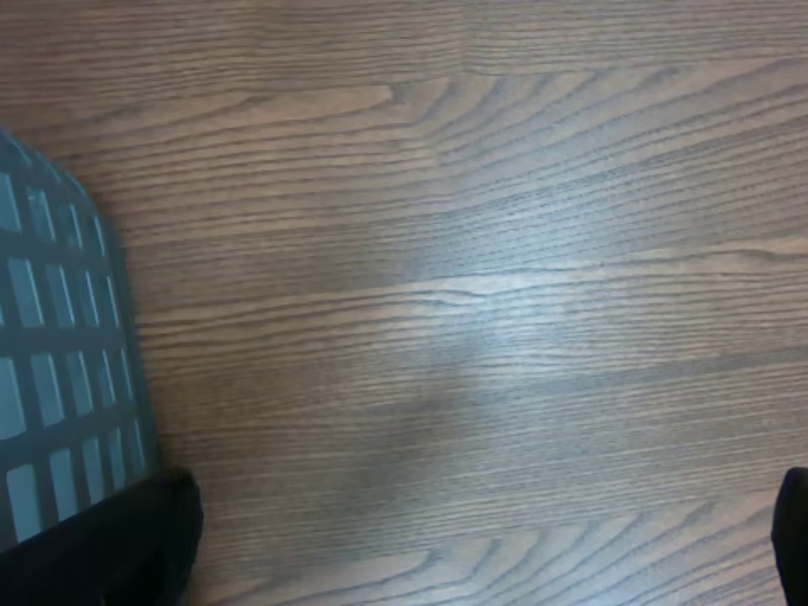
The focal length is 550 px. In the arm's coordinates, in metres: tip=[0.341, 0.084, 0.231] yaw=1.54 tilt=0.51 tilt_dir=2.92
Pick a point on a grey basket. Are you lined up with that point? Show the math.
Grey basket: pixel (44, 411)
Spot straight below the gripper: (432, 378)
Gap right in the image ~ -0.146 m
Gap up in the image ~ -0.002 m
Image right, in the arm's axes = (cos(yaw), sin(yaw)) = (cos(1.54), sin(1.54)) = (0.031, 1.000)
Image up, in the arm's axes = (-sin(yaw), cos(yaw)) = (-1.000, 0.031)
Move = gap right * image right + gap up * image up = -0.146 * (0.031, 1.000) + (-0.002) * (-1.000, 0.031) = (-0.003, -0.146) m
Target = tip + move = (0.341, 0.084) + (-0.003, -0.146) = (0.338, -0.062) m
Distance to move = sqrt((-0.003)**2 + (-0.146)**2) = 0.146 m
Lined up (within 0.02 m)? 0.146 >= 0.02, so no
